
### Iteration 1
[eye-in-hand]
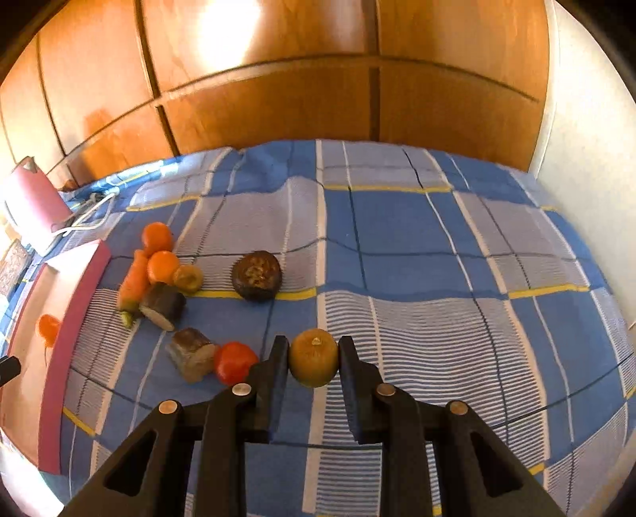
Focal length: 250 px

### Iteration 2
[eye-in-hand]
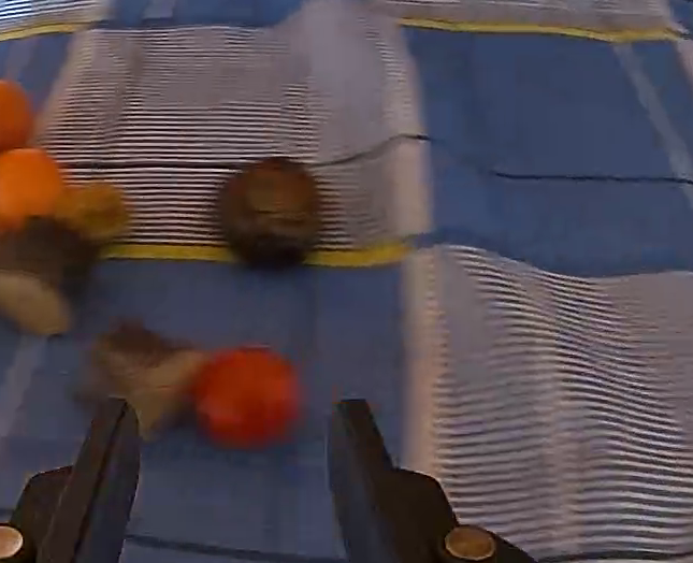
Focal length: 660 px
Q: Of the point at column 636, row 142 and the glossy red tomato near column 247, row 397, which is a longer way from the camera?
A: point at column 636, row 142
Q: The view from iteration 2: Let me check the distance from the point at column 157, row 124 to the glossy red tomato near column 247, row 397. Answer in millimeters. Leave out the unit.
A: 156
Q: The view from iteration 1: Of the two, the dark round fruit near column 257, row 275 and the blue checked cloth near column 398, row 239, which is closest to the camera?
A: dark round fruit
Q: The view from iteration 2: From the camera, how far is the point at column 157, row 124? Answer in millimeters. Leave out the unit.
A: 282
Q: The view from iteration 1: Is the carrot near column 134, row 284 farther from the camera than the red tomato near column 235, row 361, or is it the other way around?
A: carrot
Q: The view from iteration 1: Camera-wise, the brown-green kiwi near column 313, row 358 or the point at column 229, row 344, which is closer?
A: brown-green kiwi near column 313, row 358
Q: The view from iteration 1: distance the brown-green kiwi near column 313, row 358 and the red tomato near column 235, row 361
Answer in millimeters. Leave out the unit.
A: 56
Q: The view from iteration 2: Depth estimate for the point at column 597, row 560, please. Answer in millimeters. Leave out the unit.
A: 162
